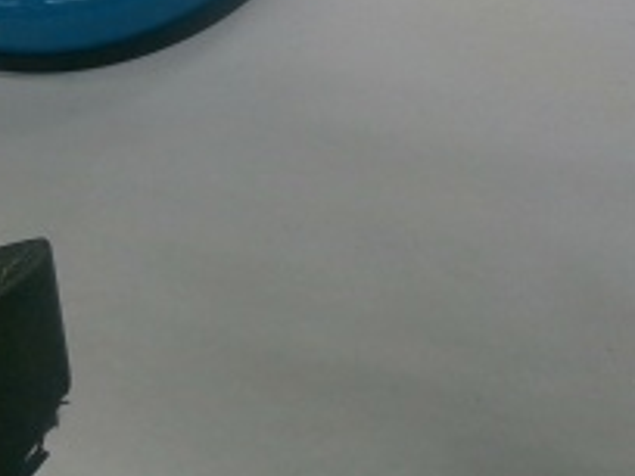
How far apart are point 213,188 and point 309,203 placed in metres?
0.026

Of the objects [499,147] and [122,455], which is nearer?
[122,455]

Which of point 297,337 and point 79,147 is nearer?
point 297,337

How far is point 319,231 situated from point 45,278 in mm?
87

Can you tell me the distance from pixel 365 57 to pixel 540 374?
0.339 ft

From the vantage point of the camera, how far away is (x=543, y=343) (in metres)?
0.146

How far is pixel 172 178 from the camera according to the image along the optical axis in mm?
178

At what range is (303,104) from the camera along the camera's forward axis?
0.189 m

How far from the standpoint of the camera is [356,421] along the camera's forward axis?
139 mm

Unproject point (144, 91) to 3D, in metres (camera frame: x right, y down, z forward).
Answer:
(-0.050, -0.042, 0.196)

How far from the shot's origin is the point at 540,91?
0.185m

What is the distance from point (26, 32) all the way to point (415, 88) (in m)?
0.112

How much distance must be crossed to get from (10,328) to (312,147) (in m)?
0.113

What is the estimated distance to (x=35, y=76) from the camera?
20.4 cm

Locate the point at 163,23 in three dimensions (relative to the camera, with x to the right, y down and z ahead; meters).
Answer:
(-0.045, -0.063, 0.201)

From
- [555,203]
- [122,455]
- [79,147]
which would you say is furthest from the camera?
[79,147]

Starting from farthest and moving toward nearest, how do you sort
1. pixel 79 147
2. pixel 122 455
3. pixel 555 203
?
pixel 79 147
pixel 555 203
pixel 122 455

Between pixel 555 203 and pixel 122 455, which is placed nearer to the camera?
pixel 122 455

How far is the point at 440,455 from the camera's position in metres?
0.134

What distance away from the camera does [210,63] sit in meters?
0.200

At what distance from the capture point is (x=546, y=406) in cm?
13.8

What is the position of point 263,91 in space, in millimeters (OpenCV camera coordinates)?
(-15, -41, 193)

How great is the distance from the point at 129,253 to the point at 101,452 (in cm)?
4.9
